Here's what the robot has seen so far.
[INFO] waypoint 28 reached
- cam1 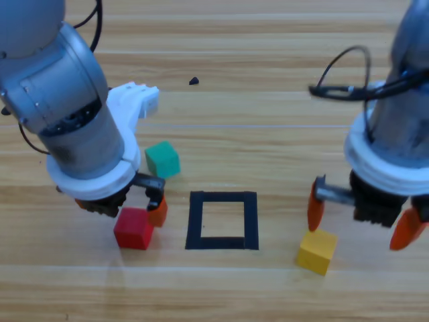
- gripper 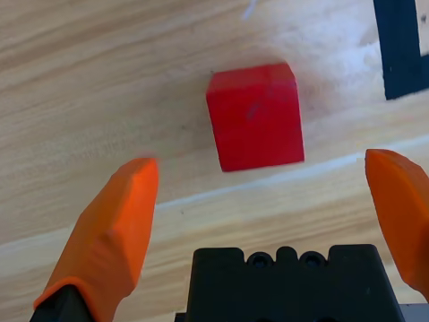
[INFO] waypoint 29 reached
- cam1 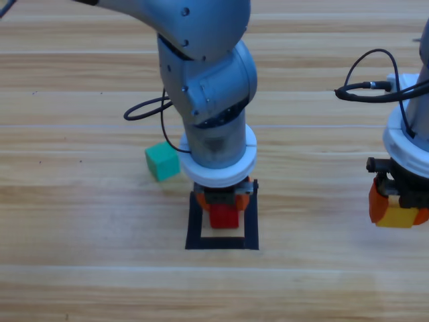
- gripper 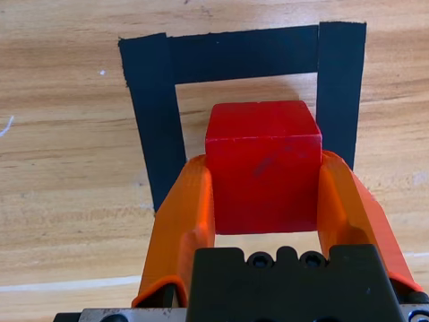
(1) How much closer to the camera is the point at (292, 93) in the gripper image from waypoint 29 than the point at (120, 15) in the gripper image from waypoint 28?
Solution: 1.0 in
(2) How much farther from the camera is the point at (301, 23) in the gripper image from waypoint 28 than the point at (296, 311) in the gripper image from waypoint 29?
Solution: 4.2 in
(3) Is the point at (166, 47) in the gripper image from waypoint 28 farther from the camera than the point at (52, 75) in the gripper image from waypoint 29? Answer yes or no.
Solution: yes
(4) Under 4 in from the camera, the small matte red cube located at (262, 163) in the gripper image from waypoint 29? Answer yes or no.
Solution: no
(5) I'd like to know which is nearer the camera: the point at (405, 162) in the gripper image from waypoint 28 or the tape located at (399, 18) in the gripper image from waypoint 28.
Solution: the point at (405, 162) in the gripper image from waypoint 28
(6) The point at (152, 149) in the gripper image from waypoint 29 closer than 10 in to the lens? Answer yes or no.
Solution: yes
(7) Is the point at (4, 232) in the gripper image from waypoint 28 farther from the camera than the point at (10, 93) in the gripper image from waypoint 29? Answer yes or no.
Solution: yes
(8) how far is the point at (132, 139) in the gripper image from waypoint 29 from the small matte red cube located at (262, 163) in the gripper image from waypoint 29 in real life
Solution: 2.8 in
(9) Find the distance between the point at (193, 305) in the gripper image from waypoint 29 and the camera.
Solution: 2.8 in
